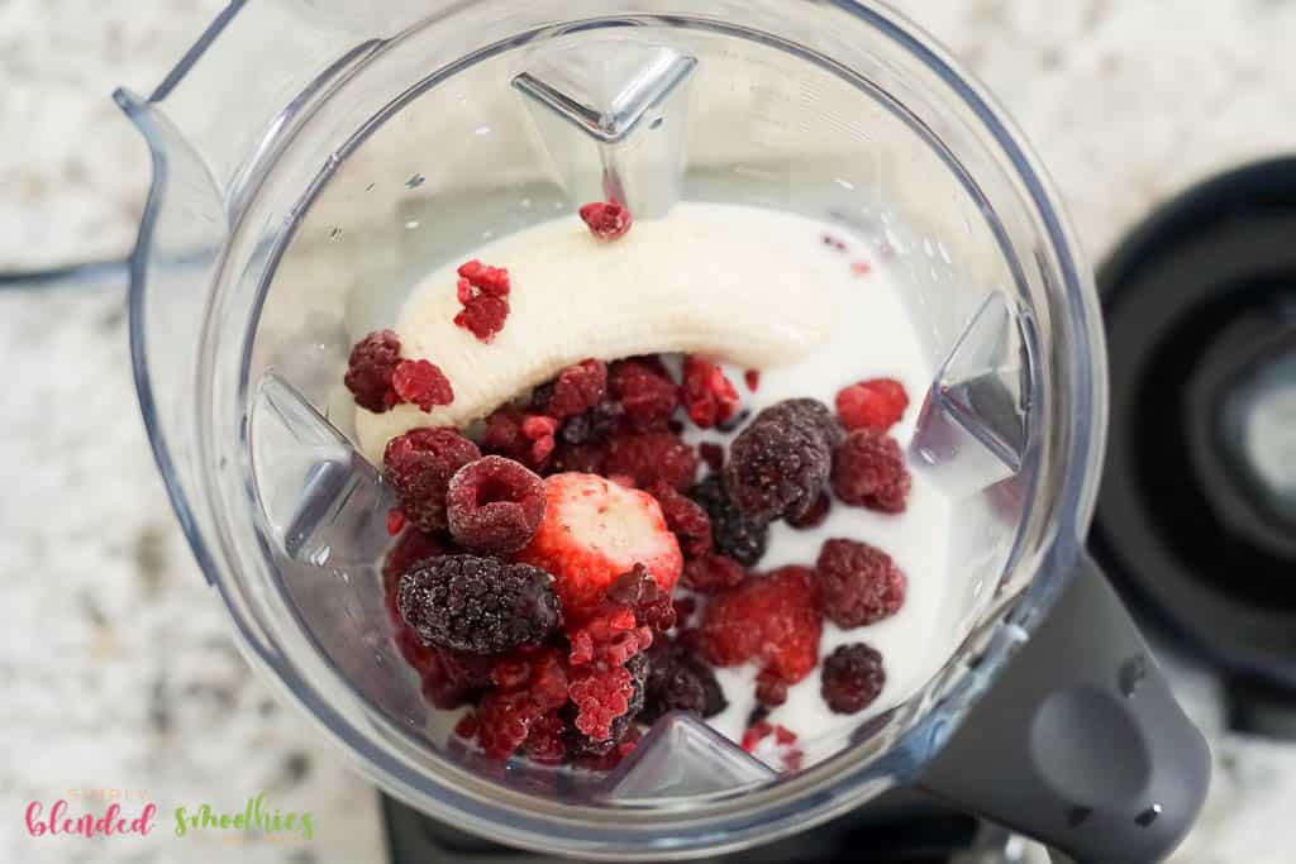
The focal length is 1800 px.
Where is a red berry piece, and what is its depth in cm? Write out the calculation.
Location: (767, 624)
Edges: (703, 639), (818, 611)
Size in the image = √((818 - 703)² + (639 - 611)²) = 118 px
True size ≈ 2.5 cm
Distance from the camera = focal length × true size / size in the image = 1800 × 2.5 / 118 = 38.1 cm
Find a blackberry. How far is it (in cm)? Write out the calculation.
Location: (479, 604)
Edges: (396, 596), (558, 610)
Size in the image = √((558 - 396)² + (610 - 596)²) = 163 px
True size ≈ 3.1 cm
Distance from the camera = focal length × true size / size in the image = 1800 × 3.1 / 163 = 34.2 cm
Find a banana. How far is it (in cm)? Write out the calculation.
Location: (619, 305)
Edges: (360, 410), (829, 258)
Size in the image = √((829 - 360)² + (410 - 258)²) = 493 px
True size ≈ 10.9 cm
Distance from the camera = focal length × true size / size in the image = 1800 × 10.9 / 493 = 39.8 cm
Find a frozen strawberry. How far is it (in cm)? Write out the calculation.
Location: (599, 539)
Edges: (532, 538), (679, 545)
Size in the image = √((679 - 532)² + (545 - 538)²) = 147 px
True size ≈ 3.0 cm
Distance from the camera = focal length × true size / size in the image = 1800 × 3.0 / 147 = 36.7 cm
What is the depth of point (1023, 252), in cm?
36.8
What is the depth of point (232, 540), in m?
0.357
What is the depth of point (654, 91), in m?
0.403
